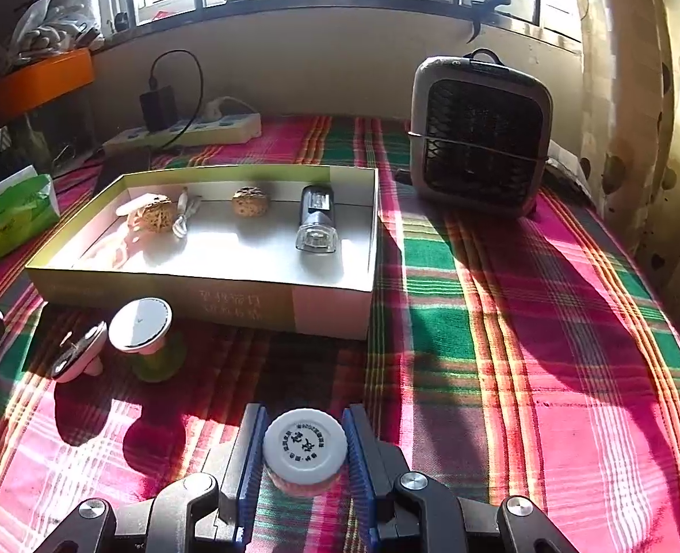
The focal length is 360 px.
the surface at (584, 167) or the surface at (91, 98) nearer camera: surface at (584, 167)
viewer distance to the surface at (329, 456) (inches): 3.8
farther from lens, the surface at (239, 546) or the surface at (240, 321): surface at (240, 321)
the surface at (116, 328) depth from viewpoint (inches): 5.8
the surface at (91, 98) to the surface at (240, 321) straight line (inches): 26.3
the surface at (67, 290) z distance from camera (inches): 7.4
the surface at (67, 290) ↔ the surface at (116, 328) distance (inches): 3.4
